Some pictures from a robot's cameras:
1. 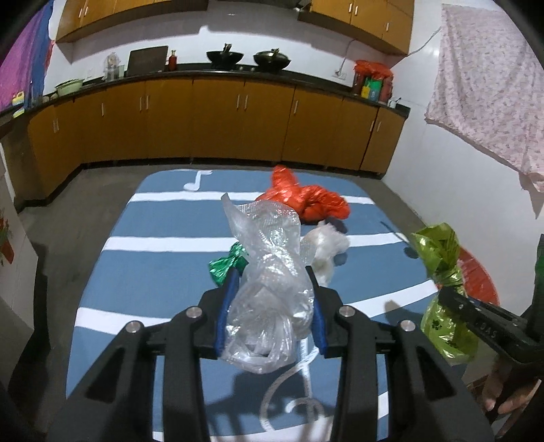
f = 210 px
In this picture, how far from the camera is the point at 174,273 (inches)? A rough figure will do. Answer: 10
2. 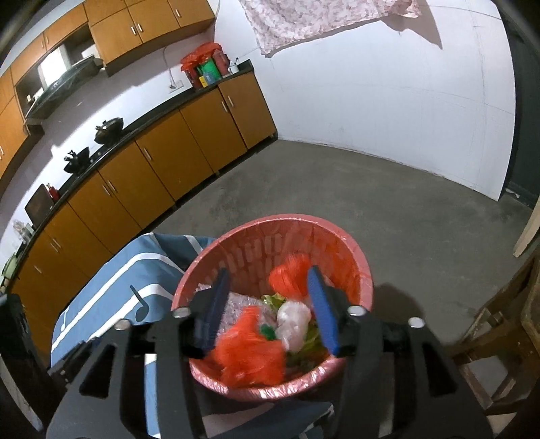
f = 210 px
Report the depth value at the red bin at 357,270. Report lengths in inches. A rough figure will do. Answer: 9
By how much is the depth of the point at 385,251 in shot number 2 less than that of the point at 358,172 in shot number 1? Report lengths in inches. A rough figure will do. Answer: 51
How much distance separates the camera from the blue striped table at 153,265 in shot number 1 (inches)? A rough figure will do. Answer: 10
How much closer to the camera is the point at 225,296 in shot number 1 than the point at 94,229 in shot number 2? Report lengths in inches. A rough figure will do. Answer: 46
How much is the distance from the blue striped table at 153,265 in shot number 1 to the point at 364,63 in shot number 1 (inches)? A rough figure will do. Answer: 97
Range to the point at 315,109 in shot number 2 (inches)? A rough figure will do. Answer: 53
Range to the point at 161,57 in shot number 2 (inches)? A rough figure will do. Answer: 56
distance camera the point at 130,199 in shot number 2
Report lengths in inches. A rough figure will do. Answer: 55
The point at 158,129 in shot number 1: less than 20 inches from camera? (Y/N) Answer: N
